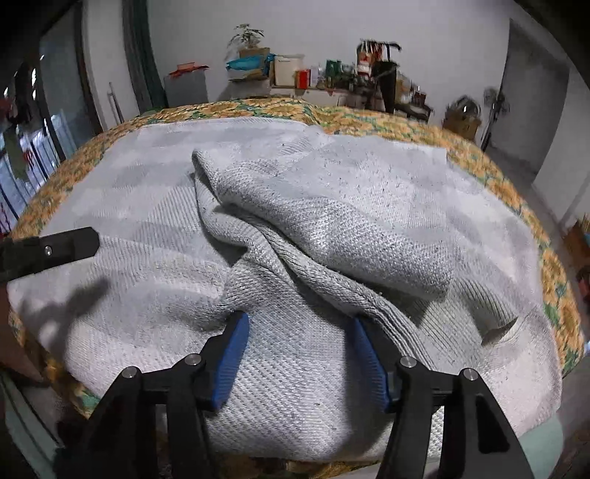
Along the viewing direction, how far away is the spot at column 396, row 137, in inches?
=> Roughly 13.0 inches
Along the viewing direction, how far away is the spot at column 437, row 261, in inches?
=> Roughly 4.1 inches
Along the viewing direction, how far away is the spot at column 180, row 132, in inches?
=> Roughly 11.4 inches
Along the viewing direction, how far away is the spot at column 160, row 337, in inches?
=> Roughly 4.4 inches
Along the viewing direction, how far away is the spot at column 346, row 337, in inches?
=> Roughly 4.6 inches
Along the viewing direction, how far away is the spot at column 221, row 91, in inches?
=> Roughly 81.9 inches
